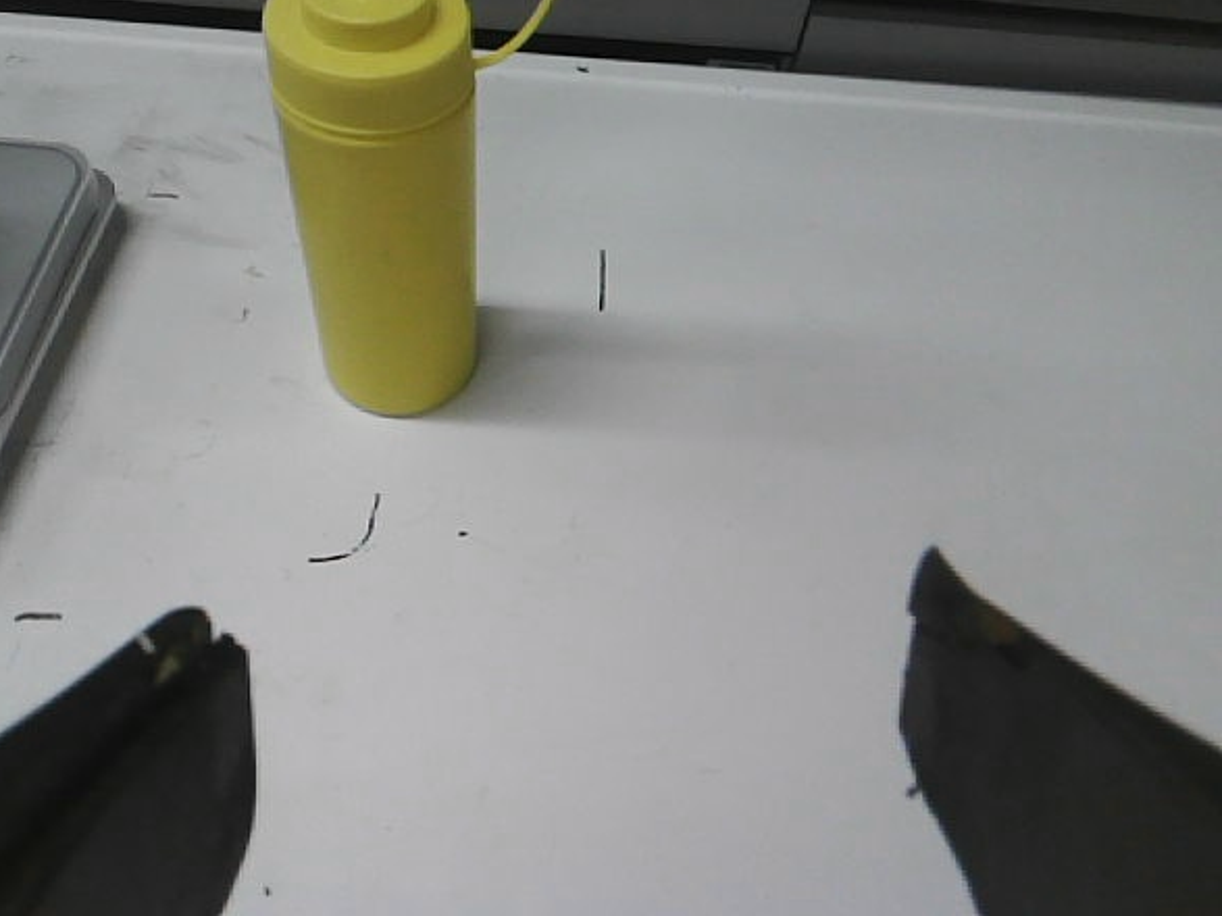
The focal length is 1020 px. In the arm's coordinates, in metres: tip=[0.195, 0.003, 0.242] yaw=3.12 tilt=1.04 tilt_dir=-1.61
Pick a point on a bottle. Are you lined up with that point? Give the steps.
Bottle: at (369, 32)
Where the gripper would land, going straight down: below the image
Error right in the image ≈ -0.052 m
Error up in the image ≈ 0.208 m
Image right, in the arm's axes = (cos(yaw), sin(yaw)) = (cos(3.12), sin(3.12)) = (-1.000, 0.022)
Image up, in the arm's axes = (-sin(yaw), cos(yaw)) = (-0.022, -1.000)
Move = error right × image right + error up × image up = -0.052 × (-1.000, 0.022) + 0.208 × (-0.022, -1.000) = (0.047, -0.209) m
Target = tip + move = (0.195, 0.003) + (0.047, -0.209) = (0.242, -0.206) m
Length of the move = √(0.047² + (-0.209)²) = 0.214 m
Lined up (within 0.02 m)? 0.214 ≥ 0.02, so no
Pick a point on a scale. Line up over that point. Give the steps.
Scale: at (3, 223)
Where the gripper would land, going straight down: below the image
Error right in the image ≈ -0.218 m
Error up in the image ≈ 0.264 m
Image right, in the arm's axes = (cos(yaw), sin(yaw)) = (cos(3.12), sin(3.12)) = (-1.000, 0.022)
Image up, in the arm's axes = (-sin(yaw), cos(yaw)) = (-0.022, -1.000)
Move = error right × image right + error up × image up = -0.218 × (-1.000, 0.022) + 0.264 × (-0.022, -1.000) = (0.212, -0.269) m
Target = tip + move = (0.195, 0.003) + (0.212, -0.269) = (0.407, -0.266) m
Length of the move = √(0.212² + (-0.269)²) = 0.342 m
Lined up before moving (within 0.02 m)? 0.342 ≥ 0.02, so no
